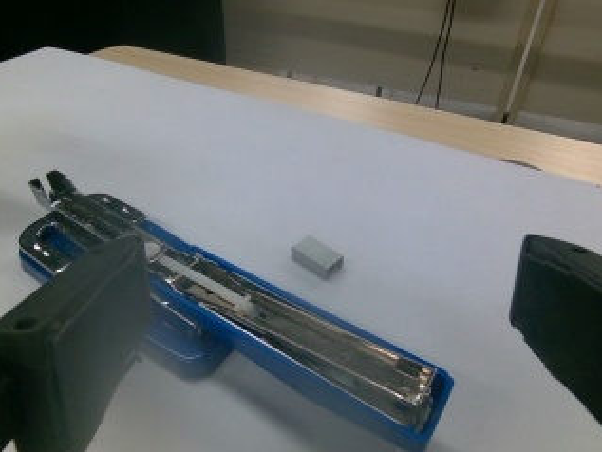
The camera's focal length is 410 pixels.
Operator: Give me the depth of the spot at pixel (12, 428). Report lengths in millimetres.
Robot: 56 mm
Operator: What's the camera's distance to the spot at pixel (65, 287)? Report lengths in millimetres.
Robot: 67 mm
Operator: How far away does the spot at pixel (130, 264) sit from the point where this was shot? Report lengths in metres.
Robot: 0.079 m
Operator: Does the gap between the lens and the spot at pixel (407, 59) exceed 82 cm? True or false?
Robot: true
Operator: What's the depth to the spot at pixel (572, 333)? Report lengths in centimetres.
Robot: 7.8 cm
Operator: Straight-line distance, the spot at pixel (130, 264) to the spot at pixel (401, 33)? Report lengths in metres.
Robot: 1.414 m
